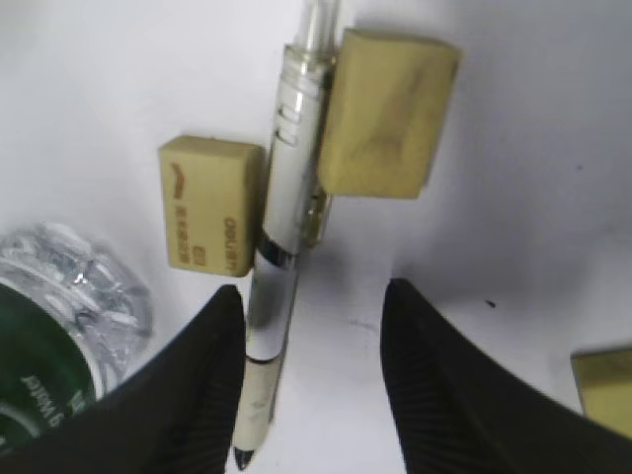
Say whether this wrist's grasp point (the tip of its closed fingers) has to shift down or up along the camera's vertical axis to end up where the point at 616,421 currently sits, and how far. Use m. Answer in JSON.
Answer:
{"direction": "down", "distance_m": 0.023}

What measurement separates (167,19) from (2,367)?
3.23 inches

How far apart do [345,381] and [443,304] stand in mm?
41

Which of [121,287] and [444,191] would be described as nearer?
[444,191]

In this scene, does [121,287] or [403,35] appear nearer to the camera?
[403,35]

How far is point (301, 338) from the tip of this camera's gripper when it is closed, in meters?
0.021

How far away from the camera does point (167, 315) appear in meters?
0.146

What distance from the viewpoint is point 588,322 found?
120mm

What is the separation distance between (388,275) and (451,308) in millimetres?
19

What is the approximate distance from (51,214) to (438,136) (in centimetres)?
10.7

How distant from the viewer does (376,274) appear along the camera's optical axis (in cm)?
12.5

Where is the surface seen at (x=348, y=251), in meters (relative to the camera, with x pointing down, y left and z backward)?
(0.008, -0.008, -0.124)

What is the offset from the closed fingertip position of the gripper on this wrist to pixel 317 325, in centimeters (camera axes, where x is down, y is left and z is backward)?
(0.5, -0.1, -1.5)

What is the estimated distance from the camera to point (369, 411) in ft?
0.487

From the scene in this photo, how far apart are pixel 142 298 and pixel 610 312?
0.126m

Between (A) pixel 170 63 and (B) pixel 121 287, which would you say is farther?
(B) pixel 121 287

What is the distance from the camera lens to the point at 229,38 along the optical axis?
0.105 meters

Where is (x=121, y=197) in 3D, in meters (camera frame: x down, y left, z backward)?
(-0.006, 0.052, -0.130)

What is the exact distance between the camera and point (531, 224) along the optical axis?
111 mm

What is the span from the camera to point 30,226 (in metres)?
0.141

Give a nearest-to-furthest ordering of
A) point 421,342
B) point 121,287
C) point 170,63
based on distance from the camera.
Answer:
point 421,342
point 170,63
point 121,287

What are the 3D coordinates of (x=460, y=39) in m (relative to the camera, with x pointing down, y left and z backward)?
(-0.036, -0.028, -0.096)

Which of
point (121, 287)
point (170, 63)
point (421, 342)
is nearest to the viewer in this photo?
point (421, 342)

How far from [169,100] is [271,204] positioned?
0.034 meters

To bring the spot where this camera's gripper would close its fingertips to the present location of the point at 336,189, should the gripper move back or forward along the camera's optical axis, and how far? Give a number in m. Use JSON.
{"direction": "back", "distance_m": 0.020}

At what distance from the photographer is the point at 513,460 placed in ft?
0.184

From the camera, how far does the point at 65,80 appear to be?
116mm
